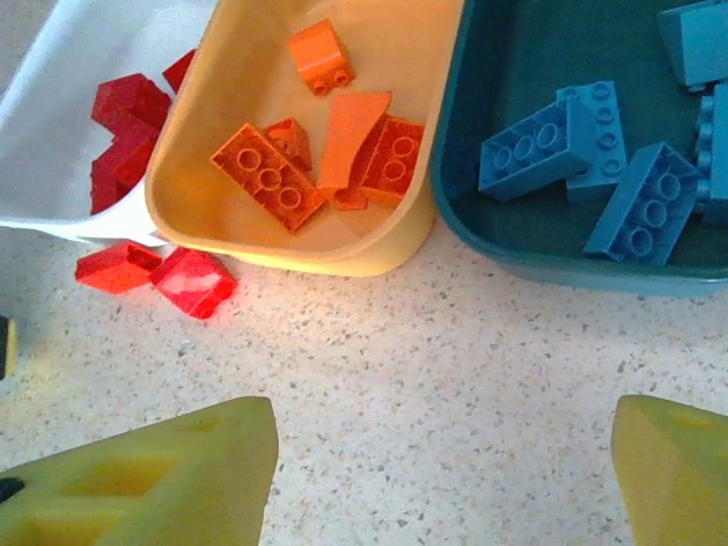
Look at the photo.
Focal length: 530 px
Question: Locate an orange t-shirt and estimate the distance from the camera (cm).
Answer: Not visible

